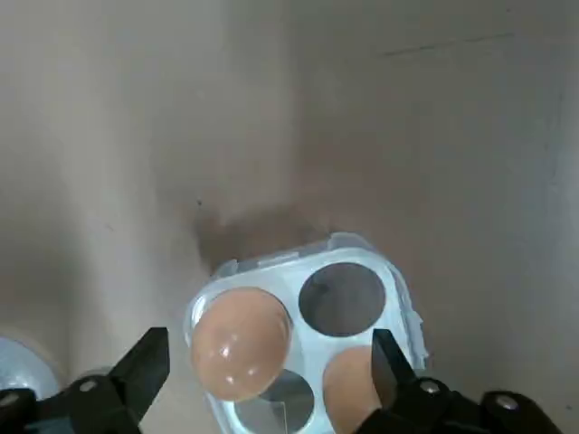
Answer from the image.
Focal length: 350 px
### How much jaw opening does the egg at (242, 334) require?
Around 4.1 centimeters.

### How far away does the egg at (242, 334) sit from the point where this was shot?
Around 14.1 centimeters.

